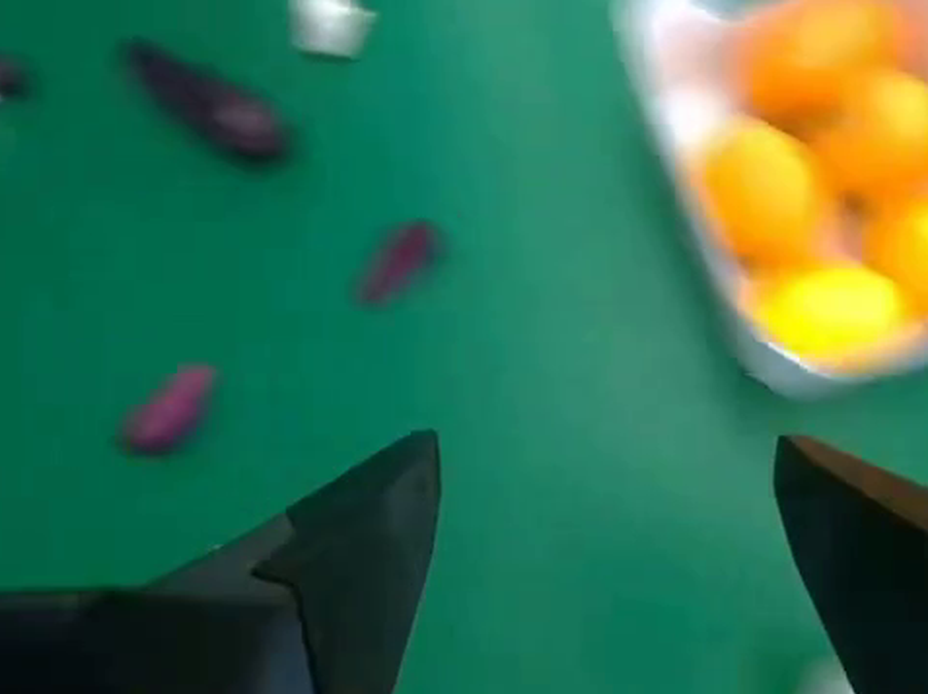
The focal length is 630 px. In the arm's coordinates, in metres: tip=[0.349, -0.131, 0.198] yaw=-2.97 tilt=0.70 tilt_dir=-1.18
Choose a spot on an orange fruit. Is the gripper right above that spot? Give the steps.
Orange fruit: at (812, 41)
Where the gripper would land: (650, 525)
Error right in the picture ~ 0.085 m
Error up in the picture ~ 0.213 m
Picture right, in the arm's axes = (cos(yaw), sin(yaw)) = (cos(-2.97), sin(-2.97)) = (-0.985, -0.171)
Picture up, in the arm's axes = (-sin(yaw), cos(yaw)) = (0.171, -0.985)
Move = error right * picture right + error up * picture up = 0.085 * (-0.985, -0.171) + 0.213 * (0.171, -0.985) = (-0.047, -0.224) m
Goal = tip + move = (0.349, -0.131) + (-0.047, -0.224) = (0.302, -0.355) m
Distance to move = sqrt((-0.047)**2 + (-0.224)**2) = 0.229 m
Lined up (within 0.02 m)? 0.229 >= 0.02, so no
